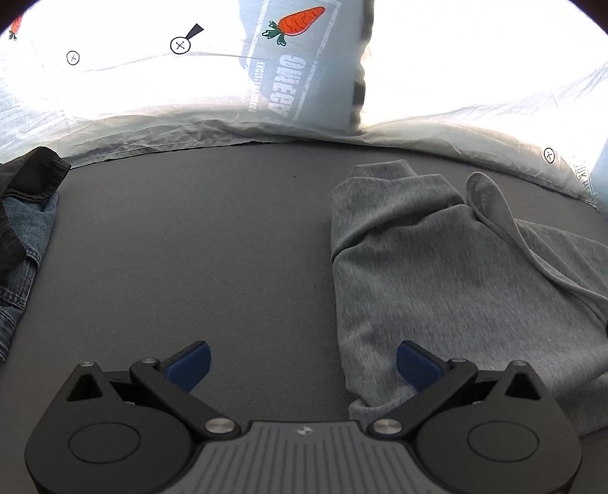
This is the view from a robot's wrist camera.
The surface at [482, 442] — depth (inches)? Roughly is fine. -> ~2 inches
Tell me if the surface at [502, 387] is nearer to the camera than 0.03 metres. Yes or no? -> No
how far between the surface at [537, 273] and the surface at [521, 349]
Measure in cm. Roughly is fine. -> ~7 centimetres
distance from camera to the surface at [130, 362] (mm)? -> ~165 millimetres
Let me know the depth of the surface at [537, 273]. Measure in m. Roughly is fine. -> ~0.17 metres
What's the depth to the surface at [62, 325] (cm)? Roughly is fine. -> ~18 centimetres
